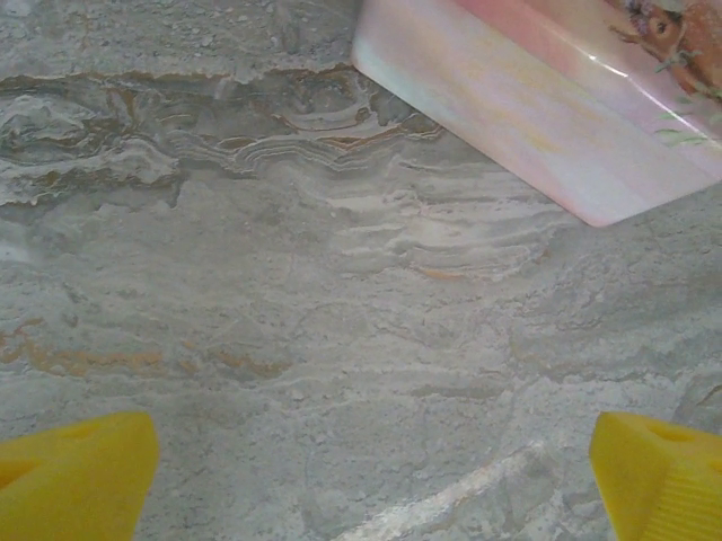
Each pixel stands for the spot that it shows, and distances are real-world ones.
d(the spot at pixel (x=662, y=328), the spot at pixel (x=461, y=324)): 119 millimetres
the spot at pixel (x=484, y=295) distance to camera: 222 millimetres
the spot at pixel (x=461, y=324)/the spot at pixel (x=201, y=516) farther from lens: the spot at pixel (x=461, y=324)
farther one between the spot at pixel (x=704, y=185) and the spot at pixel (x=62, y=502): the spot at pixel (x=704, y=185)
